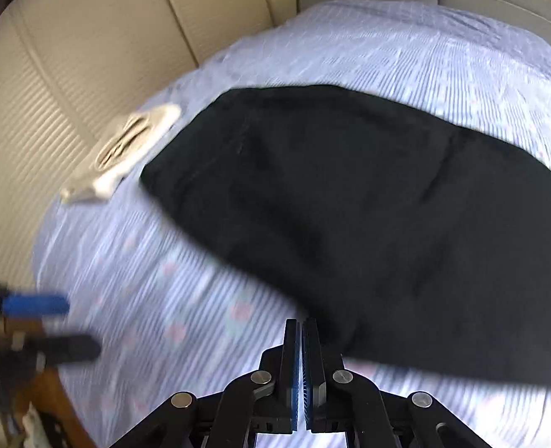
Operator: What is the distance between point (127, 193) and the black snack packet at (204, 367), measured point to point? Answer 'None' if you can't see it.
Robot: None
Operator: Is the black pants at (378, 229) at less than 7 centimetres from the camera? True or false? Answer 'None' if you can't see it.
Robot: False
